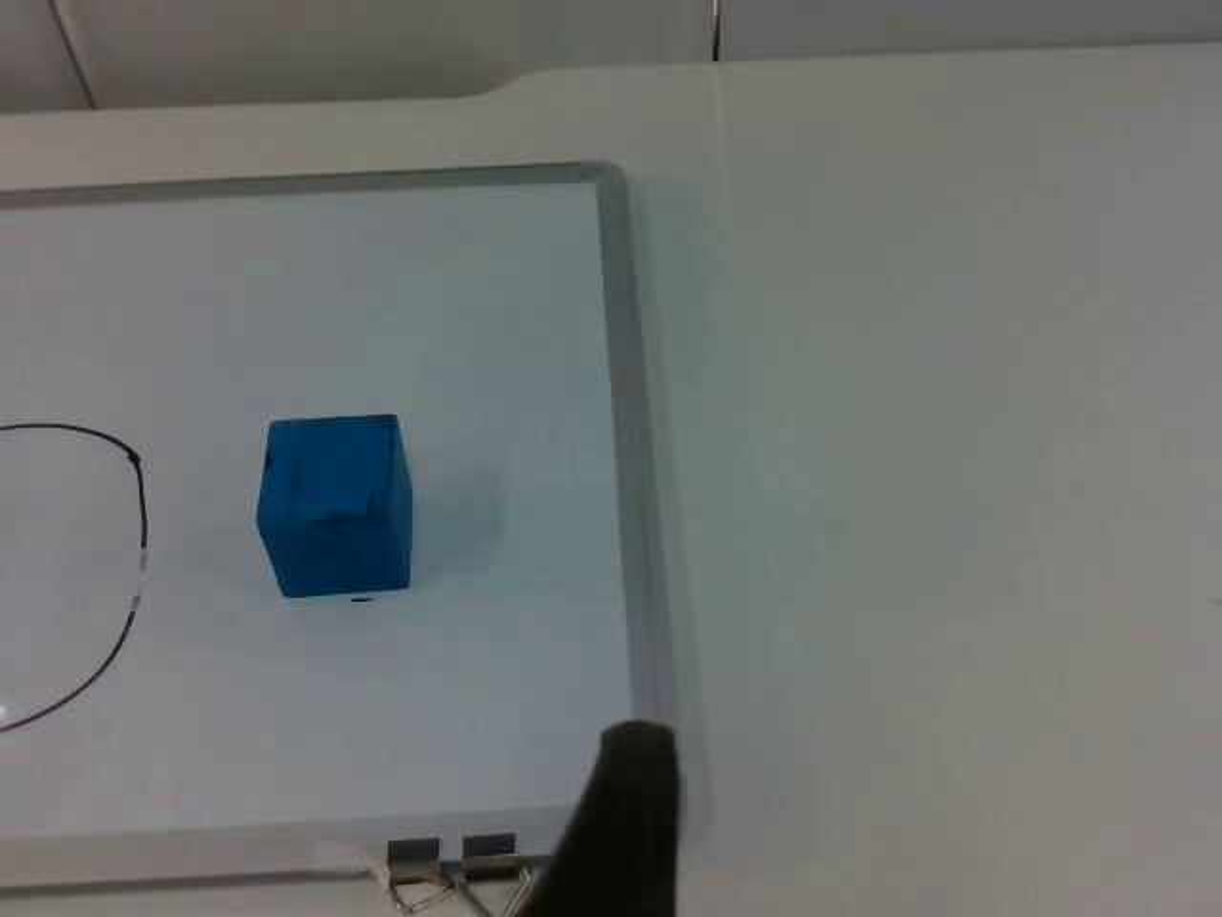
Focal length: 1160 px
Q1. the blue cube how wide
(in inches) No need to be exact.
A1. 2

Q2. Depth to the blue cube, please. (in inches) No need to be exact.
A2. 16

